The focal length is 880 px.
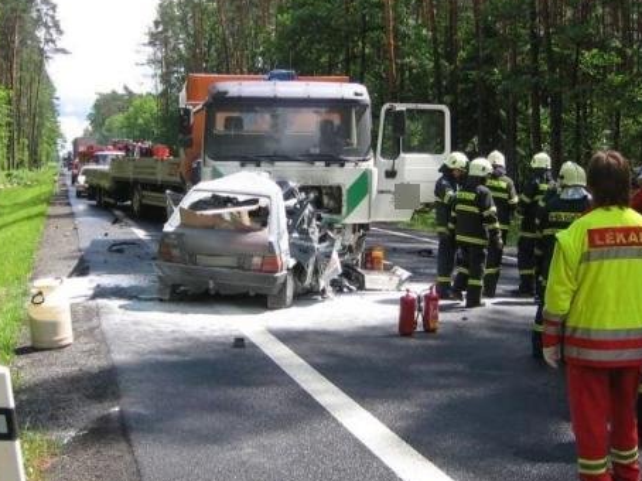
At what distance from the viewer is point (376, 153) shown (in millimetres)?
13476

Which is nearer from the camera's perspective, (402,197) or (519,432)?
(519,432)

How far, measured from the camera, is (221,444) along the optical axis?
17.9 feet

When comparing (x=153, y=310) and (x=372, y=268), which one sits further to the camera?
(x=372, y=268)

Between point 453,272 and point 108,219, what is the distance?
14.3 meters

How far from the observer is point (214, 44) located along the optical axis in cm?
6700

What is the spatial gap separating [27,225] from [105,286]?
1178cm

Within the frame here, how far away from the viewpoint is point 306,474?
16.2ft

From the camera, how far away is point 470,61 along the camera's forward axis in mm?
34195

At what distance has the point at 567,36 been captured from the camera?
2480 cm

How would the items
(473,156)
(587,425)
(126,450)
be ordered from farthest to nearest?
(473,156) → (126,450) → (587,425)

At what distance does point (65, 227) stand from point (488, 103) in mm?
17610

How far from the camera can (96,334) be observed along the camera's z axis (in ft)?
29.0

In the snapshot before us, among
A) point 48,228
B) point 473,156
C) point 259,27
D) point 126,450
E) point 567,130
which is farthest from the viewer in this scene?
point 259,27

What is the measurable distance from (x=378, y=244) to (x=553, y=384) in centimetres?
1142

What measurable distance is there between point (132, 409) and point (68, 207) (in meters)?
26.4

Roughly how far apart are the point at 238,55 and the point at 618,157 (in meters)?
57.7

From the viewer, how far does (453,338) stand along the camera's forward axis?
347 inches

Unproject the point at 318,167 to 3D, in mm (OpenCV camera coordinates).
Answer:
(-31, -1058, 12808)

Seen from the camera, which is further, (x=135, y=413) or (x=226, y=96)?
(x=226, y=96)

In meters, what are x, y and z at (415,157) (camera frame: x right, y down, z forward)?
(1.66, -1.46, 15.56)

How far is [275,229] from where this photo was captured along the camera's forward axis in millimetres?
10343

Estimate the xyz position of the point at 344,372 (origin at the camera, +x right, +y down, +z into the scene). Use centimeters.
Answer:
(19, 109, 732)
